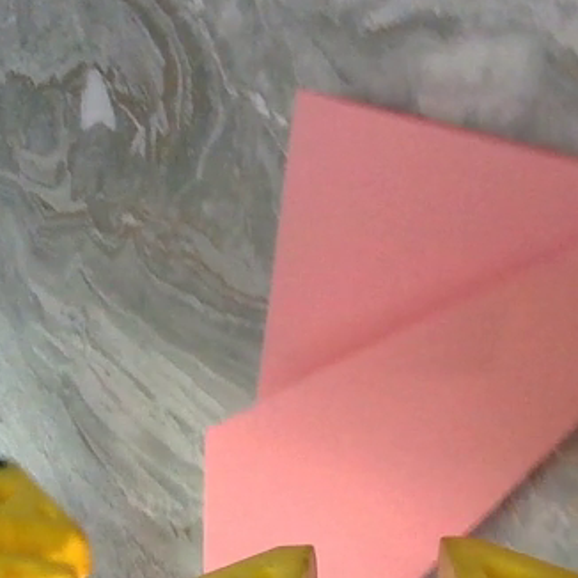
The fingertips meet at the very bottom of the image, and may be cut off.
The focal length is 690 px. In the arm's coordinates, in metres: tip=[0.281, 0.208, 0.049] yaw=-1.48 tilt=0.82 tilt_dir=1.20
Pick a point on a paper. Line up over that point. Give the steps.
Paper: pixel (477, 284)
Going straight down, the gripper lands at: (507, 508)
Error right in the picture ≈ -0.007 m
Error up in the picture ≈ 0.037 m
Picture right, in the arm's axes = (cos(yaw), sin(yaw)) = (cos(-1.48), sin(-1.48)) = (0.091, -0.996)
Picture up, in the arm's axes = (-sin(yaw), cos(yaw)) = (0.996, 0.091)
Move = error right * picture right + error up * picture up = -0.007 * (0.091, -0.996) + 0.037 * (0.996, 0.091) = (0.036, 0.010) m
Target = tip + move = (0.281, 0.208) + (0.036, 0.010) = (0.317, 0.218) m
Length of the move = sqrt(0.036^2 + 0.010^2) = 0.037 m
Lined up already (within 0.02 m)? 0.037 >= 0.02, so no
